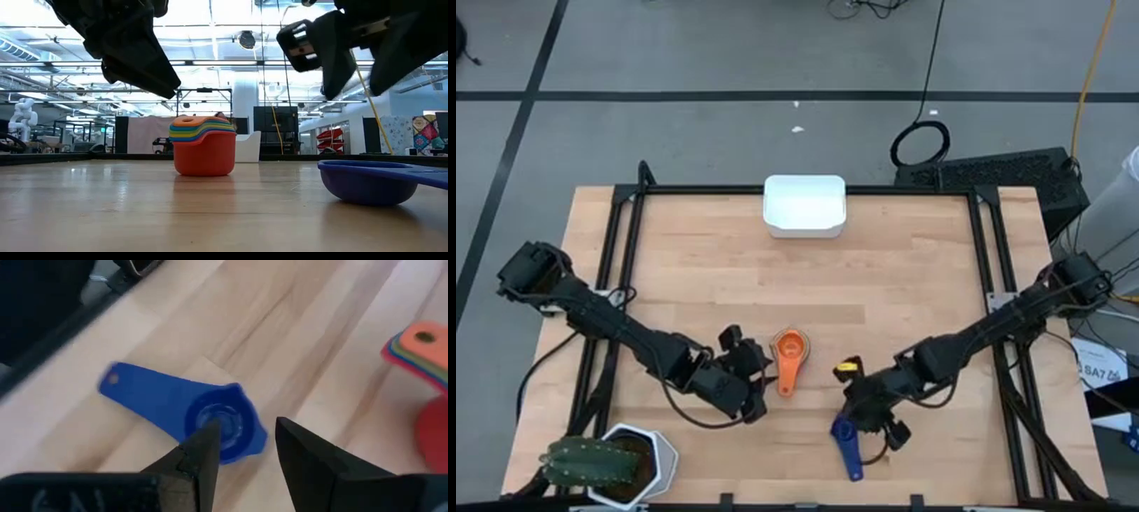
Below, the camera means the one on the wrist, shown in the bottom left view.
In the approach direction, what's the distance between the fingertips and the blue cup at 181,411 (metres)? A rough figure will do. Use a full sentence.
Along where the gripper points, the separation between its tips and the blue cup at 181,411 is 0.05 metres.
Looking at the image, how far left or right of the fingertips is the blue cup at 181,411 (metres)? A rough figure will do. Use a full sentence.
Compared with the fingertips, the blue cup at 181,411 sits off to the side by 0.04 metres left.
